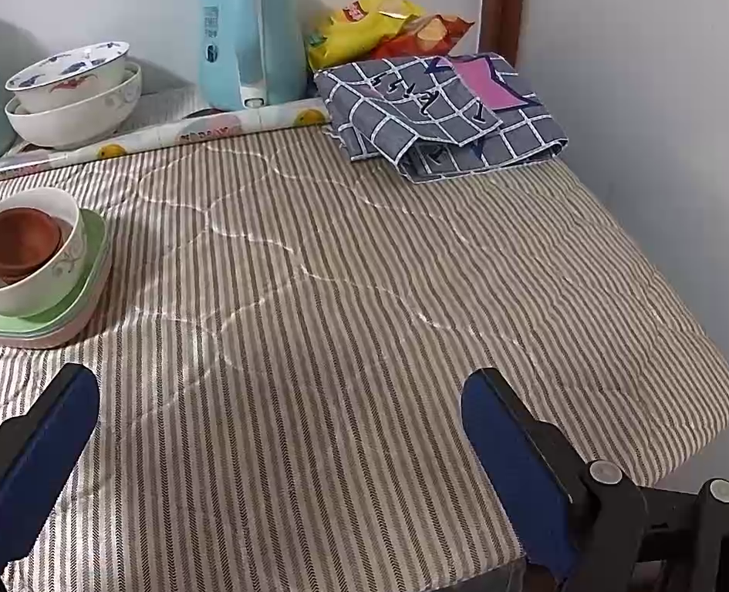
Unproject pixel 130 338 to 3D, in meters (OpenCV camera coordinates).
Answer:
(-0.178, 0.037, 0.333)

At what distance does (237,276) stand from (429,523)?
24.9 cm

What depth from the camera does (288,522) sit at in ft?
0.855

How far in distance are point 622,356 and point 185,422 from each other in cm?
34.2

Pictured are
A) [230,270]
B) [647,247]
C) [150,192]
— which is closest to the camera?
[230,270]

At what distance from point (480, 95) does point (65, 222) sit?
48.1cm

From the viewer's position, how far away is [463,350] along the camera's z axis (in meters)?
0.352

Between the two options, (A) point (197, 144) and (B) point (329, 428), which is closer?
(B) point (329, 428)

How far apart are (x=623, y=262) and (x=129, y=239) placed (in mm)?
487

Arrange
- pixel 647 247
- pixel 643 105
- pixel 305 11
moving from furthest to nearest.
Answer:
pixel 305 11, pixel 647 247, pixel 643 105

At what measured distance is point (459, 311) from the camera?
1.243 feet

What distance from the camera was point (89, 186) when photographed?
0.458m

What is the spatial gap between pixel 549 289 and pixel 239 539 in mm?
314

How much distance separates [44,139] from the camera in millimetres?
455

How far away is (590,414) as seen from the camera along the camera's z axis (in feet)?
1.052

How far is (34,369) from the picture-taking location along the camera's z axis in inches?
11.88

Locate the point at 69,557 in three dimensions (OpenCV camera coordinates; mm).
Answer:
(-170, 171, 219)

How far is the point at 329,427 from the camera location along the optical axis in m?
0.305

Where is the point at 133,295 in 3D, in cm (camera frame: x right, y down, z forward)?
(-19.2, 0.3, 36.3)

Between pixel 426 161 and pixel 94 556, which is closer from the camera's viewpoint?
pixel 94 556

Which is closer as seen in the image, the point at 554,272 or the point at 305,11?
the point at 554,272

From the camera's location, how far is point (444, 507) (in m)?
0.274

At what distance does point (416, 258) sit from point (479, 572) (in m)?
0.263
